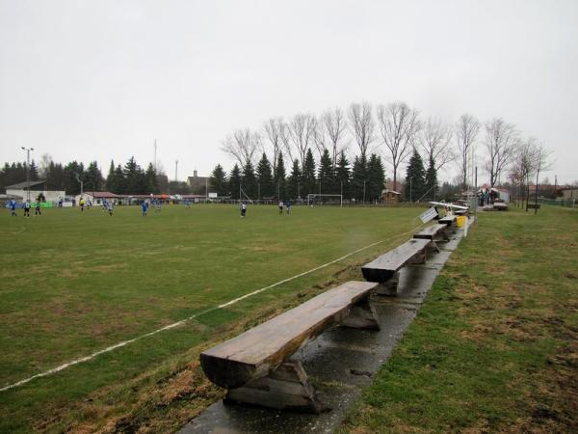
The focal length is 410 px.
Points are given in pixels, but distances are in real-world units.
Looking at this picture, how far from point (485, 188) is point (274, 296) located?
50683 mm

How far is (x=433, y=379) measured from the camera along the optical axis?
3438 mm

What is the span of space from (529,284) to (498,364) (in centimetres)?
385

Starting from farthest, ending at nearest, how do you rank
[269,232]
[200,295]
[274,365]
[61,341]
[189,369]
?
[269,232] → [200,295] → [61,341] → [189,369] → [274,365]

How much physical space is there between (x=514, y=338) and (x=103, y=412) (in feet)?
13.7

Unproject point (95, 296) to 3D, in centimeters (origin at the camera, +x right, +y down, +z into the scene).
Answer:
(-361, 149, 759)

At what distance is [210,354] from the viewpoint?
8.67 feet

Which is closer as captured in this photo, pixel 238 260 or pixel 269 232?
pixel 238 260

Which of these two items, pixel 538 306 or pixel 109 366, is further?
pixel 538 306

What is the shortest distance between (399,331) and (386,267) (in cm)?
131

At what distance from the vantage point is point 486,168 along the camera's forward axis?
7762 cm

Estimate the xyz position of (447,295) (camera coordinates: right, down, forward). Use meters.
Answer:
(2.42, 1.20, 6.20)

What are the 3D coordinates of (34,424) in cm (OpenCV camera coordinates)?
(-215, 175, 342)

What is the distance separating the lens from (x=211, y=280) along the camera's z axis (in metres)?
9.04

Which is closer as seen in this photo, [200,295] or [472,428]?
[472,428]

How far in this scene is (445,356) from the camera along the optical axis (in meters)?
3.93

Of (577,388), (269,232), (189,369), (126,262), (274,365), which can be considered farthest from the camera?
(269,232)

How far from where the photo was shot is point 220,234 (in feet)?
62.0

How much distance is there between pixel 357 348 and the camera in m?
4.15

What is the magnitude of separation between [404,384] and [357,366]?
1.63ft

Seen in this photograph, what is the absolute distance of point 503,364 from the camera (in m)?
3.76

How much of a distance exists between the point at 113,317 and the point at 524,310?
6002 millimetres

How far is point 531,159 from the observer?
57.4 m
